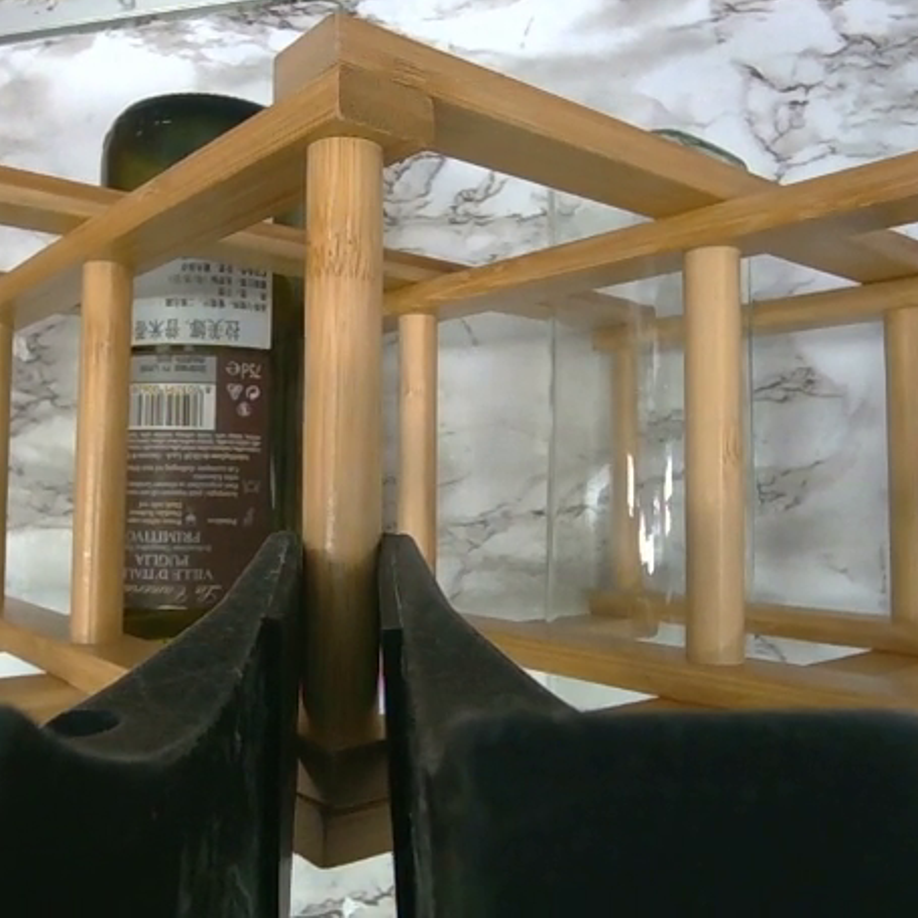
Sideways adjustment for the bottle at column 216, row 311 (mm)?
left 45
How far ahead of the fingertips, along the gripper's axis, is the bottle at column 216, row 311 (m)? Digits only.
0.121
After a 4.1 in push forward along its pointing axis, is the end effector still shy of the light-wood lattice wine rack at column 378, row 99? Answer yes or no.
No.
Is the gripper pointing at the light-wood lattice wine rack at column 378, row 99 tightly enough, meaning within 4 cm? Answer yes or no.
No.
